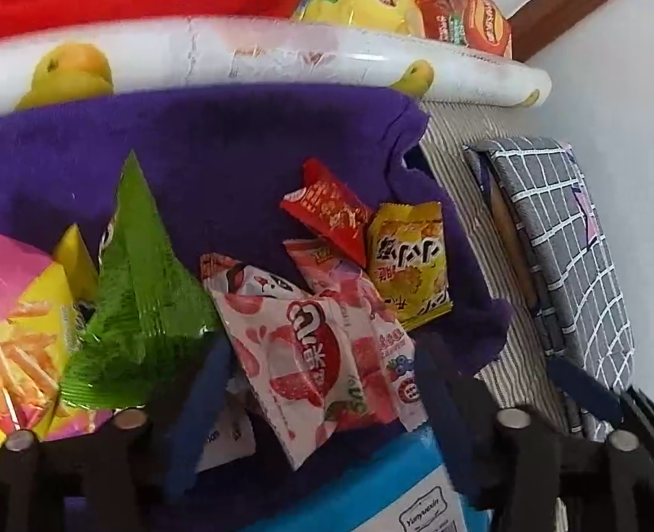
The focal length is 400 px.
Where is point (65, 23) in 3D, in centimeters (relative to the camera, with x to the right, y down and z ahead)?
(-15.3, -13.9, 16.3)

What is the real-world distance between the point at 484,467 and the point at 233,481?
0.445 ft

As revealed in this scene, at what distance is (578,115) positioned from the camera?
526mm

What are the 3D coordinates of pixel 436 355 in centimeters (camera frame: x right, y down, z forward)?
(2.9, 2.4, 10.3)

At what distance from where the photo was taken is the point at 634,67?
41.7cm

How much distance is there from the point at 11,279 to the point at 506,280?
36.2cm

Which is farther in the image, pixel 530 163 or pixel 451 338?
pixel 530 163

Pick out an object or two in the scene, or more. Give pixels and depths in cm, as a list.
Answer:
- red packet [328,211]: 21.3 cm
- white-and-pink strawberry packet [303,353]: 14.7 cm
- purple cloth [212,152]: 22.0 cm
- green packet [140,302]: 11.5 cm
- yellow packet [409,263]: 21.5 cm

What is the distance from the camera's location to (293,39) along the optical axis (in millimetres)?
211

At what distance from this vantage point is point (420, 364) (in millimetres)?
108

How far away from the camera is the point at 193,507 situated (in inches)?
5.81

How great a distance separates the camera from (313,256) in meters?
0.225

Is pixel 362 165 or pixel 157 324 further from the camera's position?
pixel 362 165

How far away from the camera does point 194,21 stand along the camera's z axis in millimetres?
175

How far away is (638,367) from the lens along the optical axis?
0.537 m

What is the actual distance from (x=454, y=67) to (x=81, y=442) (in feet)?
1.178

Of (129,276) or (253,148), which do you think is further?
(253,148)
